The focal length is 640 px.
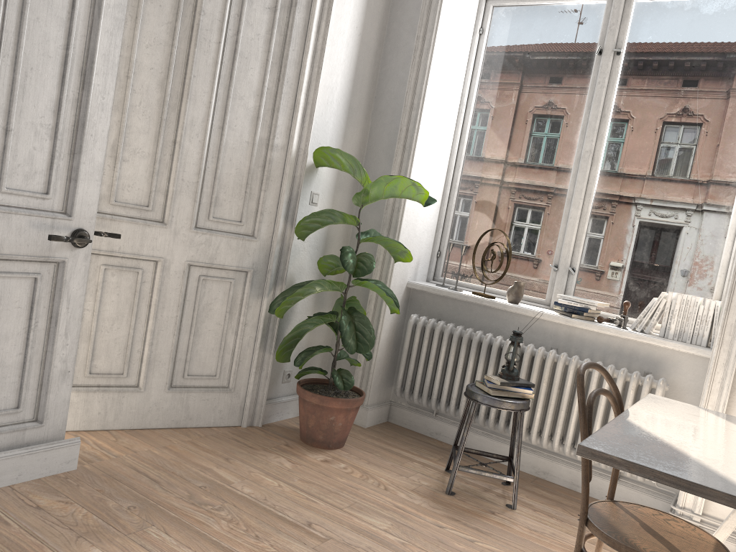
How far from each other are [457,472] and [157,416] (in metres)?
1.64

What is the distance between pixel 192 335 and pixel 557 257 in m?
2.19

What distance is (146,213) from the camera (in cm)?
316

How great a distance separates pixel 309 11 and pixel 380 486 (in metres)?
2.50

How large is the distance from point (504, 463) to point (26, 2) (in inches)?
129

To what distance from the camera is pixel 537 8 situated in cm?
401

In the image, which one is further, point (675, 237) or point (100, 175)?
point (675, 237)

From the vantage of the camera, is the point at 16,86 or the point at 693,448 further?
the point at 16,86

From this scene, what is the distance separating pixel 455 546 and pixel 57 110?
2.35 metres

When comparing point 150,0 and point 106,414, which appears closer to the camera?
point 150,0

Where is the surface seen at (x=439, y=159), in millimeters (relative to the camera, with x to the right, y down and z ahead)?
(465, -791, 4146)

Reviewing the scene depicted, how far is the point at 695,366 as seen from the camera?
327cm

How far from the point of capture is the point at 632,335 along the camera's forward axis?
3.37m

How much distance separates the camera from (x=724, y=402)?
292 centimetres

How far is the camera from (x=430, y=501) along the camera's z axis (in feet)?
10.0

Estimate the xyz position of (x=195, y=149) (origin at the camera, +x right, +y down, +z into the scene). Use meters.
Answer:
(-0.87, -0.66, 3.21)

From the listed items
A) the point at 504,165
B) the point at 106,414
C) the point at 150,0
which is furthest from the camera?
the point at 504,165

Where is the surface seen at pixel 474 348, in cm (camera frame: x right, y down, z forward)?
(62, 39, 373)

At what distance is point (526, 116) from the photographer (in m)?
4.03

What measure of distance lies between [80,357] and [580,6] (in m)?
3.45

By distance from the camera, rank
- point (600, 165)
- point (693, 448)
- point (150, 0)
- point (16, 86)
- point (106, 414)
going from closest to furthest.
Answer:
point (693, 448), point (16, 86), point (150, 0), point (106, 414), point (600, 165)

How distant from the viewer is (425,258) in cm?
425

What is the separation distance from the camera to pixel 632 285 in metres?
3.66
